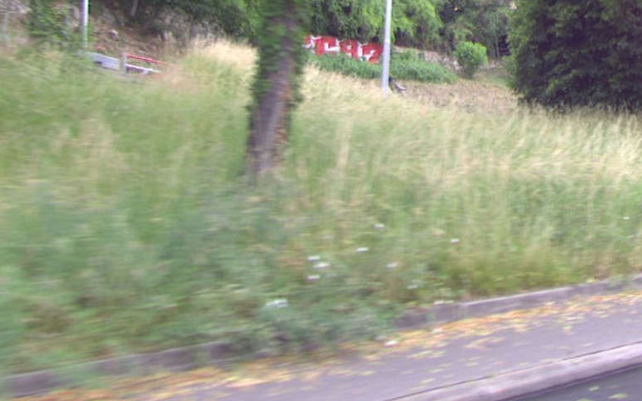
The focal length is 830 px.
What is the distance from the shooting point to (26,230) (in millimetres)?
6086

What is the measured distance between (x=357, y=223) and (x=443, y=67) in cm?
5463

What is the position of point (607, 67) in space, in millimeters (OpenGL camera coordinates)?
(9725, 4280, -26833)

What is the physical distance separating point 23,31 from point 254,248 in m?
15.8

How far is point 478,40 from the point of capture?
61.5 metres

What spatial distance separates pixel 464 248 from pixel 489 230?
62 centimetres

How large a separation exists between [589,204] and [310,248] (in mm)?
3115

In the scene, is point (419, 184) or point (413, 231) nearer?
point (413, 231)

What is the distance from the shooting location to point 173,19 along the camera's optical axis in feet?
174

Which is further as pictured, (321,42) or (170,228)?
(321,42)

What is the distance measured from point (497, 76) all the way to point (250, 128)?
56490 mm

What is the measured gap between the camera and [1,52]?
18.8m

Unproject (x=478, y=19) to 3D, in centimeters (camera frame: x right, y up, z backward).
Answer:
(1267, 1400, -6495)

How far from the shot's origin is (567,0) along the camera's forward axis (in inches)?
1075

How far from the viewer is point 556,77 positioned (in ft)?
90.3

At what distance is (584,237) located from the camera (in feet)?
25.0

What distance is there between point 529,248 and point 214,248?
278 cm

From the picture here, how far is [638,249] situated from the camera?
7790 mm

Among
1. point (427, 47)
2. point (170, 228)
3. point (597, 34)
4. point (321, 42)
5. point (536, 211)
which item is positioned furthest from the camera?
point (427, 47)

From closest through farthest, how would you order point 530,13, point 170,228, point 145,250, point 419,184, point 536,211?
point 170,228 → point 145,250 → point 419,184 → point 536,211 → point 530,13

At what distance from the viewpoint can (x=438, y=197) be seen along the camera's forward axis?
757 cm

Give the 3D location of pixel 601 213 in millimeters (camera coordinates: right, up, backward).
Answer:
(2883, -149, -8229)
